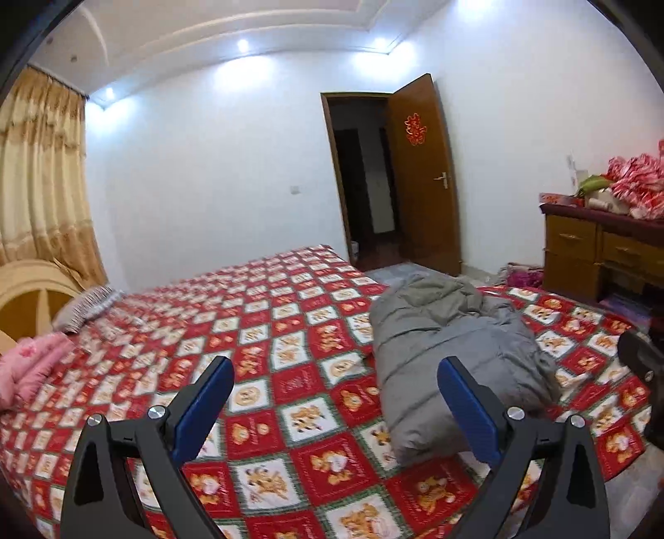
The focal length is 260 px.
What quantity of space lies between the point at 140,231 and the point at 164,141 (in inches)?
38.13

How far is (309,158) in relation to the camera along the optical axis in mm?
2382

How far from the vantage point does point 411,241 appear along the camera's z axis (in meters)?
2.996

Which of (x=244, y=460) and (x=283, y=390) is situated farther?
(x=283, y=390)

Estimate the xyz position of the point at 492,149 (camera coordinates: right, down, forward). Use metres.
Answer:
(1.212, -1.048, 1.482)

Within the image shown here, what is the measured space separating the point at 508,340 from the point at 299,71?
303.2cm

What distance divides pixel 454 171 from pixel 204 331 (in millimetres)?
2340

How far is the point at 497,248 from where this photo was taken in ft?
5.914

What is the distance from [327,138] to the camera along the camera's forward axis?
2360 mm

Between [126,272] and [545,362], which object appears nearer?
[545,362]

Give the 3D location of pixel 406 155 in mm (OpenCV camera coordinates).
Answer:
(796, -1443, 2495)

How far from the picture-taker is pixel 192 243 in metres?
2.260

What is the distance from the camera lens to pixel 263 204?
238.8cm

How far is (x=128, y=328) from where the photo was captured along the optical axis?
0.824 meters

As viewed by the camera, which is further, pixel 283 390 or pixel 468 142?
pixel 468 142

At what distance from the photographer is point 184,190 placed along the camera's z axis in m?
2.095

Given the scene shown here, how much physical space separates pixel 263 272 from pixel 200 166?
167.5 centimetres

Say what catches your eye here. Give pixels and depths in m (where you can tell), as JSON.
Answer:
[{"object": "grey padded jacket", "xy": [452, 348], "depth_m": 0.295}, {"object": "pink cloth", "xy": [29, 365]}, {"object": "bed", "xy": [265, 331], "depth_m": 0.677}]
